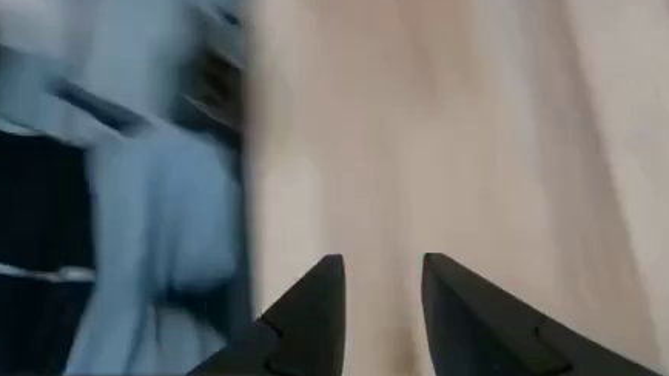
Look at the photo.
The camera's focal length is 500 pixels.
### How far away does the spot at (244, 99) sit from the point where this was shot? No need to be exact.
0.30m

### Could you estimate how far the spot at (424, 179) is from the camera? No need to be exact.
0.23m

### Range to the spot at (472, 82)? No need to be exact.
0.23m

### Estimate, in the real 3D scene, the distance from the spot at (244, 99) to the spot at (561, 211). No need to be exact.
0.19m

### how much behind the spot at (310, 347) is the spot at (386, 210)
No need to be exact.
0.18m

